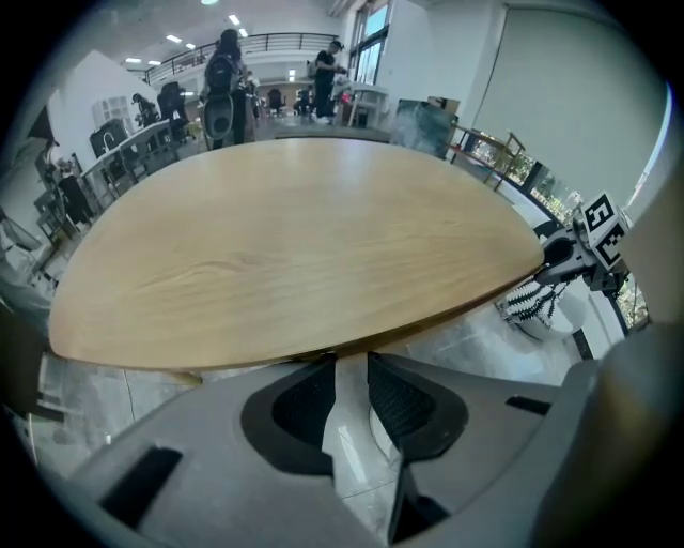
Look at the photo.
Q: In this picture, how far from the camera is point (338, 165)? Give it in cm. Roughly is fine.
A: 20
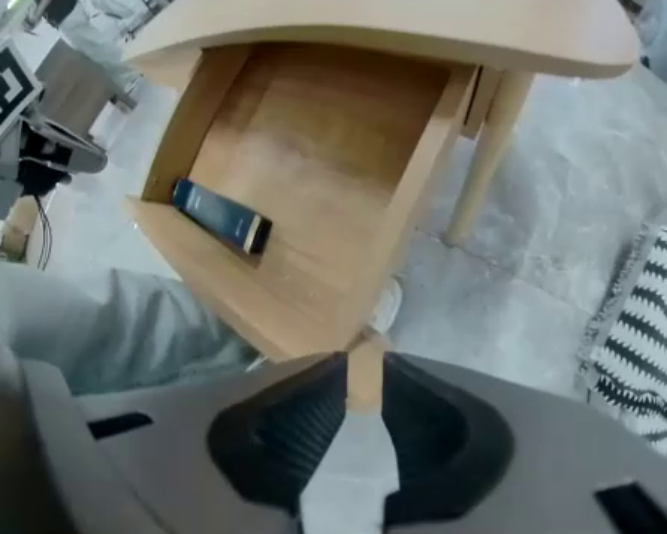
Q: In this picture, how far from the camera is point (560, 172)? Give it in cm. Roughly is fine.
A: 41
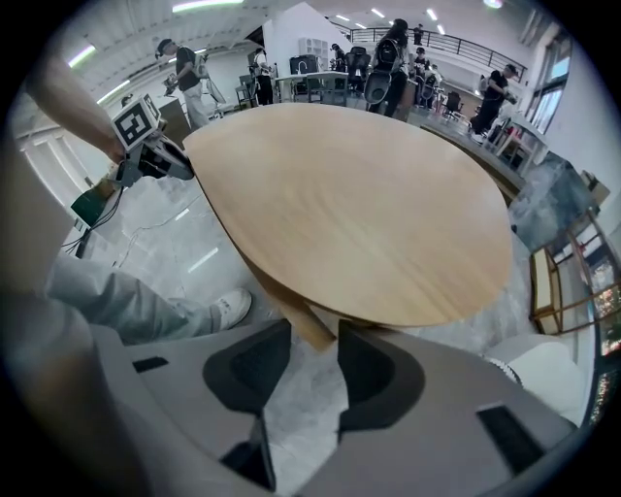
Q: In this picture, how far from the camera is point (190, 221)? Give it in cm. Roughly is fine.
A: 75
